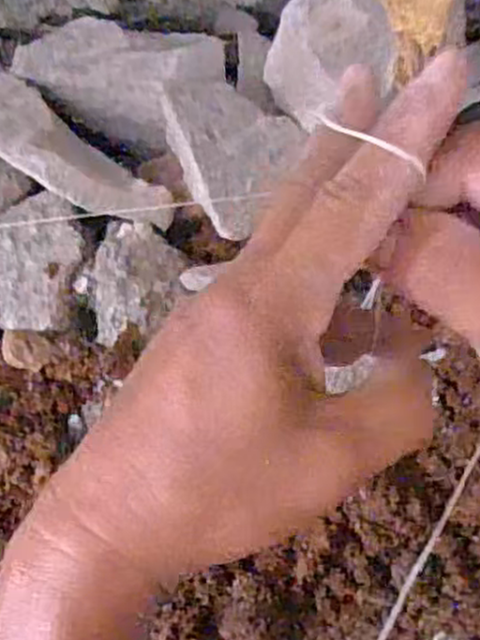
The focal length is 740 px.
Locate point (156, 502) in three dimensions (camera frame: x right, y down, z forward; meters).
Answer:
(-0.021, 0.045, 0.179)

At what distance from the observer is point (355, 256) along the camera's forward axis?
189mm

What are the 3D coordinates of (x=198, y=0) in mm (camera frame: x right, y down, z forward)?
(-25, -196, 493)

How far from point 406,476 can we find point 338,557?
62 millimetres

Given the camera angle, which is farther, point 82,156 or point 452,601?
point 82,156

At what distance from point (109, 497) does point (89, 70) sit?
1.086ft

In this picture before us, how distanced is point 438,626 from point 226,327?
304 mm

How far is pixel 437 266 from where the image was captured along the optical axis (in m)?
0.195

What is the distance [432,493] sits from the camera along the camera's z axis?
400mm

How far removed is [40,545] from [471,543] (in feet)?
0.950

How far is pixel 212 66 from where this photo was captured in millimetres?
466

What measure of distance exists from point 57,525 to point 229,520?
0.043 metres

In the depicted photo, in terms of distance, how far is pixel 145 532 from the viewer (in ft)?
0.583

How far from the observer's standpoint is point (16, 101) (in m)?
0.444

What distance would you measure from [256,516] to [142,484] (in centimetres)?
3.0

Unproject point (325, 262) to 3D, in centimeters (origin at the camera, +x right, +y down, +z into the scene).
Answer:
(2.2, -1.4, 18.6)

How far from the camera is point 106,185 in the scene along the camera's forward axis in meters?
0.445

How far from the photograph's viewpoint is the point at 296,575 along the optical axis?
0.408 metres

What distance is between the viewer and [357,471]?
0.621 ft
